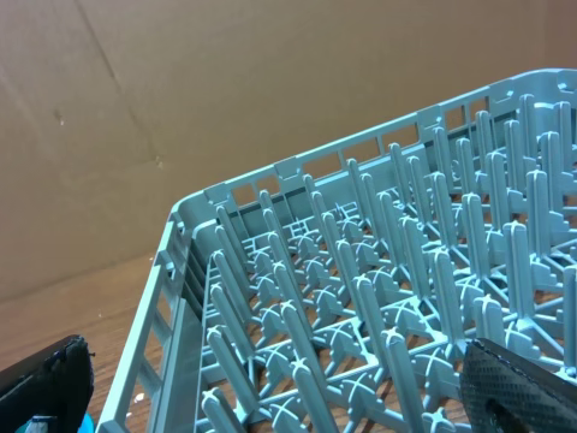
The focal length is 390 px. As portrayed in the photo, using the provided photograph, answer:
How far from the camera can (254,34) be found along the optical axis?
20.82 inches

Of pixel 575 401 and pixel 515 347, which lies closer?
pixel 575 401

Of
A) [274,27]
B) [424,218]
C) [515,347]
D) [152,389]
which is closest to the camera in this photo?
[515,347]

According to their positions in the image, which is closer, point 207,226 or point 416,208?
point 416,208

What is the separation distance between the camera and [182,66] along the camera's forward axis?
0.54 meters

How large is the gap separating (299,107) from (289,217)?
17.4 centimetres

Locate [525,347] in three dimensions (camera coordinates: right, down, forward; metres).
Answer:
(0.149, 0.082, 0.249)

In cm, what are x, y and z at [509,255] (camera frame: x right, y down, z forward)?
(15.1, 2.7, 27.0)

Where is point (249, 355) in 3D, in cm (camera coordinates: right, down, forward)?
(-3.3, 11.8, 33.0)

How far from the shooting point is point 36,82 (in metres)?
0.53

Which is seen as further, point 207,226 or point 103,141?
point 103,141

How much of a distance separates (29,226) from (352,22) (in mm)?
587

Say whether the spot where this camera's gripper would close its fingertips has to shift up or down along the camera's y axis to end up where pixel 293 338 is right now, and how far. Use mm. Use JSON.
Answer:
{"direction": "down", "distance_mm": 50}

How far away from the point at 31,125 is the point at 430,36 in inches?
23.07

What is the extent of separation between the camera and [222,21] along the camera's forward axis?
0.52 meters

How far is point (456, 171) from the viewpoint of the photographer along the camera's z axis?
0.48 meters

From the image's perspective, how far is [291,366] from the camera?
1.006ft

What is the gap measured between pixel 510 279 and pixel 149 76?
1.634 ft

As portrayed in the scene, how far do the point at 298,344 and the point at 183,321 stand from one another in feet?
0.44

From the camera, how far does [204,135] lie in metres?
0.58

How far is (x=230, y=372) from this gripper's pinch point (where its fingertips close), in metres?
0.20

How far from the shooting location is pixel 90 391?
0.10 m

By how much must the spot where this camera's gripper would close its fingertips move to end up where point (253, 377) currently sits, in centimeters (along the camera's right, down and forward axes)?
(-2.6, 9.6, 22.1)

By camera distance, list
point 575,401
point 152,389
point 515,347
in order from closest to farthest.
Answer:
point 575,401 → point 515,347 → point 152,389

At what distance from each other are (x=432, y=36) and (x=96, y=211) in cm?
56.9

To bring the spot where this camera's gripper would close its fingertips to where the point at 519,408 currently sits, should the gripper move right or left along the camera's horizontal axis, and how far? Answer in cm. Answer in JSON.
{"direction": "right", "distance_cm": 4.7}

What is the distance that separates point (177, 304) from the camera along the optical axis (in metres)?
0.36
